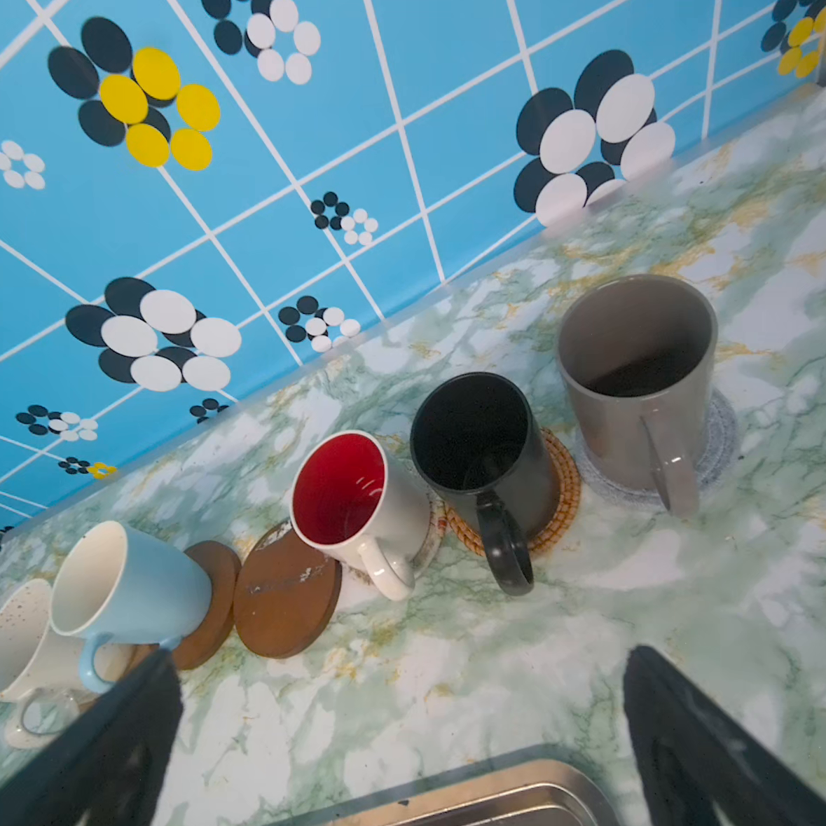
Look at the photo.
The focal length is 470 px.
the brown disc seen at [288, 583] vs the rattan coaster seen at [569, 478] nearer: The rattan coaster.
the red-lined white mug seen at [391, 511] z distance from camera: 32.7cm.
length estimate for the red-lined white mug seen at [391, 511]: 10.9cm.
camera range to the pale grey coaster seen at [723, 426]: 31.9cm.
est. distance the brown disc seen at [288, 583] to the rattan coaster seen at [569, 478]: 24.9cm.
